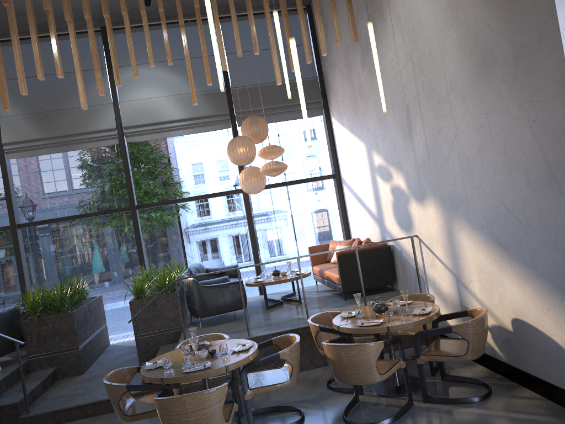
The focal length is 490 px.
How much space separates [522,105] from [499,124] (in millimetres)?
354

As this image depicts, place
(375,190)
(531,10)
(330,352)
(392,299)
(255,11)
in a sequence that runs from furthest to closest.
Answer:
(255,11)
(375,190)
(392,299)
(330,352)
(531,10)

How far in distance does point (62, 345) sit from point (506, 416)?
18.9ft

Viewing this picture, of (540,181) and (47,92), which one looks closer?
(540,181)

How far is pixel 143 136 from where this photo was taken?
29.6ft

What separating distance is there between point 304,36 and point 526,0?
3.42 meters

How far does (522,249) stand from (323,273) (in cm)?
432

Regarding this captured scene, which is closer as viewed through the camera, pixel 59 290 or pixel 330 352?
pixel 330 352

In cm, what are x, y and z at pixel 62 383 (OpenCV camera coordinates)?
(-300, 234, 665)

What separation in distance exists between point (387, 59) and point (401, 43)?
0.50 meters

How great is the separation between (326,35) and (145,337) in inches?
236

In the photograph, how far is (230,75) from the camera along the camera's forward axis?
365 inches

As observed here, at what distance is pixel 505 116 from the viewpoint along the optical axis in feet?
13.6

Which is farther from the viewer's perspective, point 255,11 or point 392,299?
point 255,11

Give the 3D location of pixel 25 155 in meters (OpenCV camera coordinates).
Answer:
(-4.57, -1.01, 8.71)

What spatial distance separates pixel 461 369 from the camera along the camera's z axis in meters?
5.20

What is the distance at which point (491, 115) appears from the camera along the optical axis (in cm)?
434

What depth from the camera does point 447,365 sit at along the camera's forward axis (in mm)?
5402

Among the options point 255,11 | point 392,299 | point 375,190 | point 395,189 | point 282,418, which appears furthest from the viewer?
point 255,11

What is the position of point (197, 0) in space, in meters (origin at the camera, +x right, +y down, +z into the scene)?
(-1.10, -2.73, 6.33)

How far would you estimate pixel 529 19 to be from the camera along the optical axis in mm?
3672

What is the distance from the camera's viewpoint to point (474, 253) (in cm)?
501

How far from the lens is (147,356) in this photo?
7099 millimetres
